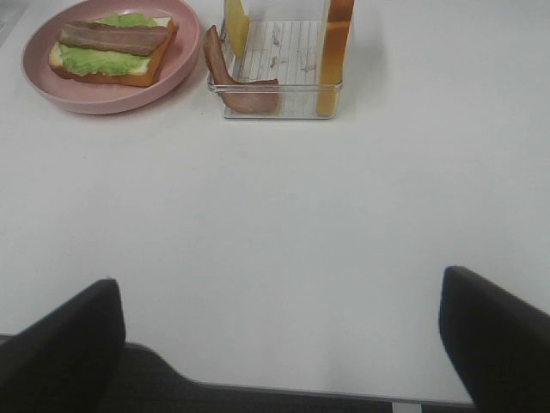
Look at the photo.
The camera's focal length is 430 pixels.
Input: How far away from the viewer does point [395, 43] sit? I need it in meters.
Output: 0.501
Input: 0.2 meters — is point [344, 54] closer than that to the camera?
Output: Nope
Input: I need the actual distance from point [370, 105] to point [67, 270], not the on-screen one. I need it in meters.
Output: 0.326
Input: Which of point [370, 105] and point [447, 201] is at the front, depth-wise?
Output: point [447, 201]
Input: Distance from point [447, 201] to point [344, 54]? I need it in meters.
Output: 0.157
